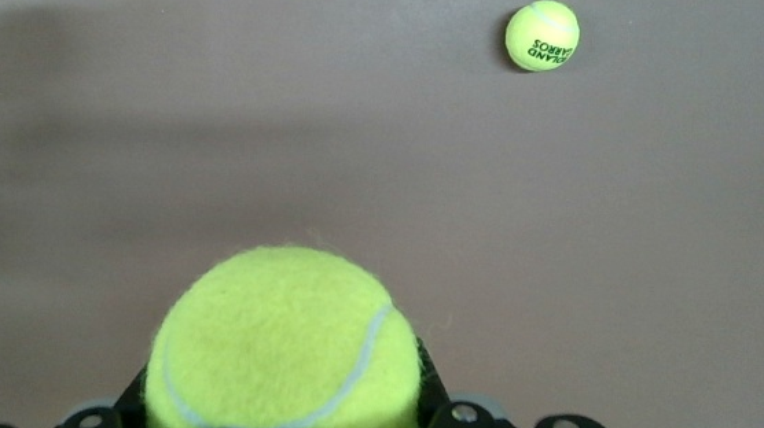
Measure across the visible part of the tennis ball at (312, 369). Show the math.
True size ≈ 6.1 cm
Edges: (147, 369), (419, 369)
Size in pixels = 419 − 147 = 272 px
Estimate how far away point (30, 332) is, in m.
0.645
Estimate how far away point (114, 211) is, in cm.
61.3
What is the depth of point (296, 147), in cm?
59.0
